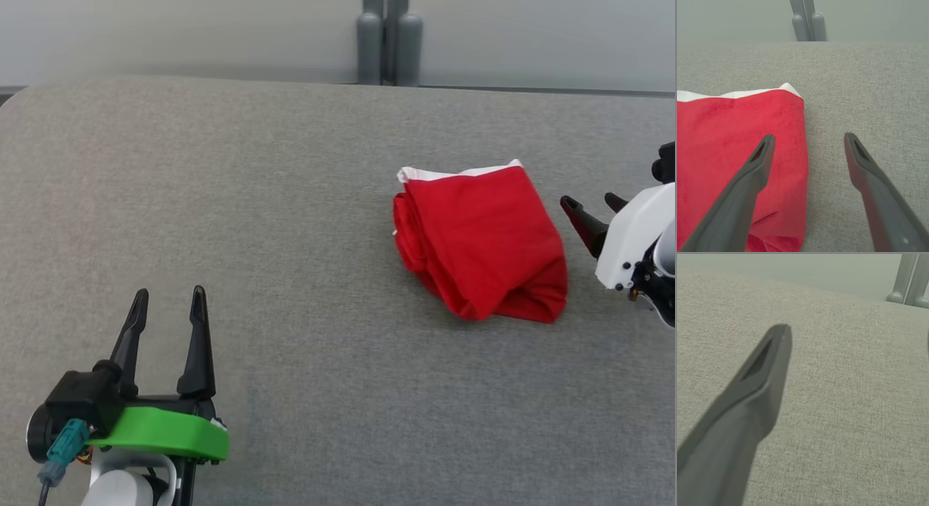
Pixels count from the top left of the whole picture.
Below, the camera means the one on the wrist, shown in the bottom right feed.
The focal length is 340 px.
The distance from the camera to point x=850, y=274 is 0.75 metres.
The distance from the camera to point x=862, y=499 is 0.23 metres.
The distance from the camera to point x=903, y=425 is 0.27 metres.
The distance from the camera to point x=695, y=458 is 0.07 metres.
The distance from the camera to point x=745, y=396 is 0.08 metres.
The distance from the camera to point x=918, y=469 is 0.24 metres.
